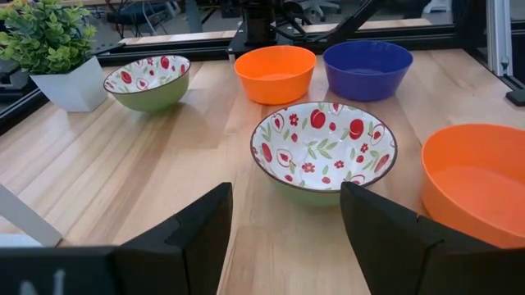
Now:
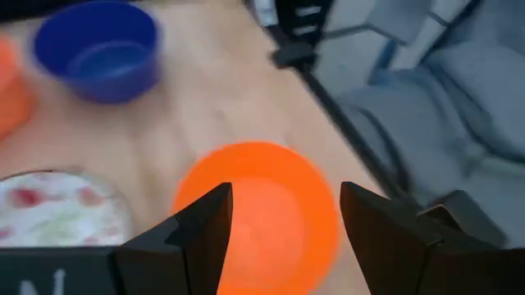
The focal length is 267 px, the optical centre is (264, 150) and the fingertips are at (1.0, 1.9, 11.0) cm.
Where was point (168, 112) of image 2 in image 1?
[399, 114]
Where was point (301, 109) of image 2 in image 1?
out of view
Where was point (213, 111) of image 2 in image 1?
[443, 120]
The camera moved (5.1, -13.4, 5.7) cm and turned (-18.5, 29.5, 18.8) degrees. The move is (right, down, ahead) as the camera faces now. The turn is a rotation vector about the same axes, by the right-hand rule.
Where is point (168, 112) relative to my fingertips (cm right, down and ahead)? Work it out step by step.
In image 1: (399, 114)
Lens distortion: small
With the camera's turn undone = (399, 114) rotated by (18.5, -29.5, -18.8) degrees = (226, 6)
Shift in y = 6 - 112 = -106 px
Pixels from centre = 6 - 150 = -144 px
Depth = (focal length × move down - pixels from centre × move ahead) / shift = (267 × (-13.4) - (-144) × 5.7) / (-106) = (-3577.8 - (-820.8)) / (-106) = -2757 / (-106) = 26.0 cm
Right of the camera = (x - centre x) × depth / focal length = (168 - 264) × 26.0 / 267 = -9.3 cm
Down from the camera = (y - centre y) × depth / focal length = (112 - 150) × 26.0 / 267 = -3.7 cm
Offset = (right, down, depth) - fingertips = (-9.3, -3.7, 26.0) - (1.0, 1.9, 11.0) = (-10.3, -5.6, 15.0) cm
Between the fingers? no
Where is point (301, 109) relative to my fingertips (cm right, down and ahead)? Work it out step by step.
In image 1: out of view, so can't triangulate
Depth by eye ≈ 27.7 cm
Right of the camera = (x - centre x) × depth / focal length = (301 - 264) × 27.7 / 267 = 3.8 cm
Down from the camera = (y - centre y) × depth / focal length = (109 - 150) × 27.7 / 267 = -4.3 cm
Offset = (right, down, depth) - fingertips = (3.8, -4.3, 27.7) - (1.0, 1.9, 11.0) = (2.8, -6.2, 16.7) cm
Between the fingers? no
